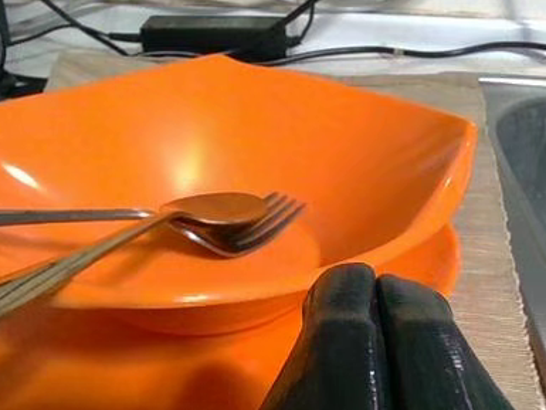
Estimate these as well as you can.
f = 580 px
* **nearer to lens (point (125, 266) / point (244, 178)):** point (125, 266)
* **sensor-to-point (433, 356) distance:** 68 millimetres
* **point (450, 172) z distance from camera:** 186 millimetres
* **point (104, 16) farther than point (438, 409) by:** 532 millimetres
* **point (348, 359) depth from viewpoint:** 68 millimetres
